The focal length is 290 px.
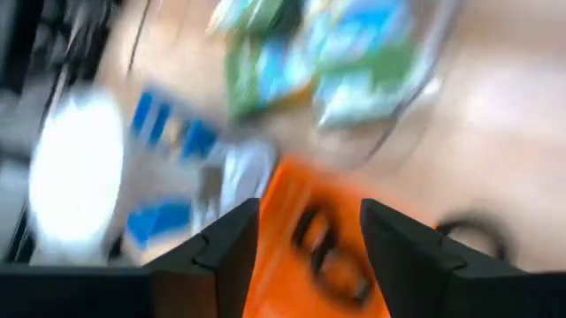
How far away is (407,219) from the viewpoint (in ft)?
0.27

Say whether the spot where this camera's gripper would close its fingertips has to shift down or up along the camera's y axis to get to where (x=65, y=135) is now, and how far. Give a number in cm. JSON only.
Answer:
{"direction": "up", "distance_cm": 3.3}

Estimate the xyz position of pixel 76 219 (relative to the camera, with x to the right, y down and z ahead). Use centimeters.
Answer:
(-11.5, 3.3, 15.8)

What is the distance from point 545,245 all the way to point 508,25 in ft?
0.49

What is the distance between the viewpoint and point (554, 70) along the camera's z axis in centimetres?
18.4

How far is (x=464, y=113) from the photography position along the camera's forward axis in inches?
8.19

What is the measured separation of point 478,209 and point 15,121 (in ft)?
3.06

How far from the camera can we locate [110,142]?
0.15 m

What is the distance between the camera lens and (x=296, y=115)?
285 millimetres

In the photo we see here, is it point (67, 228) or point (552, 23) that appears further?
point (552, 23)

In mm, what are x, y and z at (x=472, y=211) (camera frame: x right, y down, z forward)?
(133, 36, 199)

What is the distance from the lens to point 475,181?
7.86 inches

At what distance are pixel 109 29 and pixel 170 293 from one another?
64.0 centimetres

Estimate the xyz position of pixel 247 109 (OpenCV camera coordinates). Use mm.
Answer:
(-35, -50, 288)

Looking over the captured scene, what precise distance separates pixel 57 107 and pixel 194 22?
40.3 centimetres

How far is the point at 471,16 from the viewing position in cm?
21.3

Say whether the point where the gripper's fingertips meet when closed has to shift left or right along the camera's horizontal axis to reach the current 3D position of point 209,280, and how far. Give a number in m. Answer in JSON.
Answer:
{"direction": "left", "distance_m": 0.025}

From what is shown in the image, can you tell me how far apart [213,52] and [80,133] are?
9.30 inches

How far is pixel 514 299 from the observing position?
0.04m

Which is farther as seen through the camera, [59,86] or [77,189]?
[59,86]

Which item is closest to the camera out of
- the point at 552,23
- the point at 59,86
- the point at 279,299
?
the point at 552,23

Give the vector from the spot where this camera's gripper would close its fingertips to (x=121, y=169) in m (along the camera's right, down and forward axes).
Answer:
(-0.096, -0.014, 0.042)

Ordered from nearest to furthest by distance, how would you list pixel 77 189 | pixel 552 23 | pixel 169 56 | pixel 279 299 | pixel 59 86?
pixel 77 189
pixel 552 23
pixel 279 299
pixel 169 56
pixel 59 86

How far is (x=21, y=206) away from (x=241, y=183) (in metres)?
0.65

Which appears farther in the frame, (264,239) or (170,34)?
(170,34)

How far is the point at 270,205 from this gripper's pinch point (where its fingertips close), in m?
0.12

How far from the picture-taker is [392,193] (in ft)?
0.75
